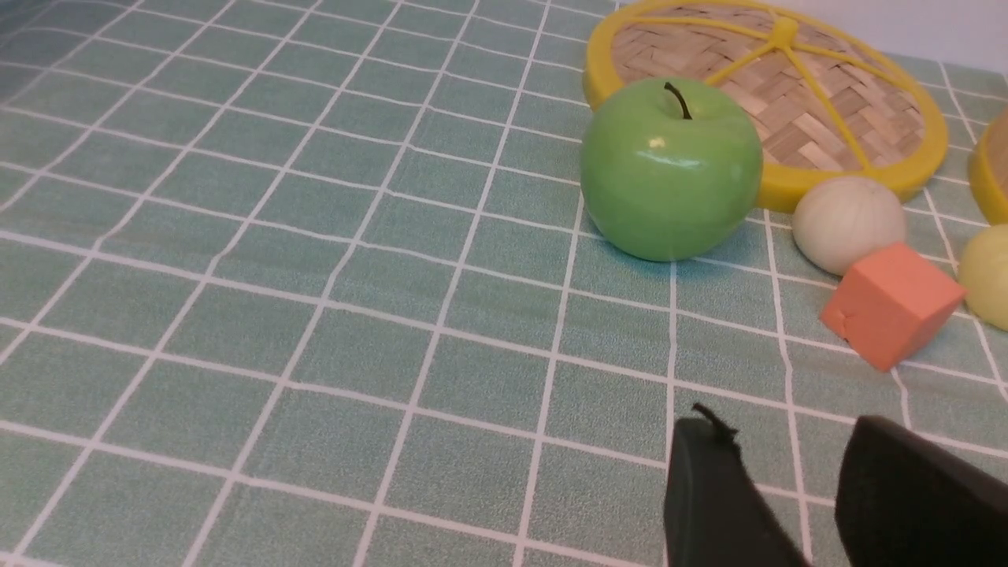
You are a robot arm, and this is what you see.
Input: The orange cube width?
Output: roughly 4.2 cm
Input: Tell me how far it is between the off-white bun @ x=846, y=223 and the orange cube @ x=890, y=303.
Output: Around 5.1 cm, point to point.
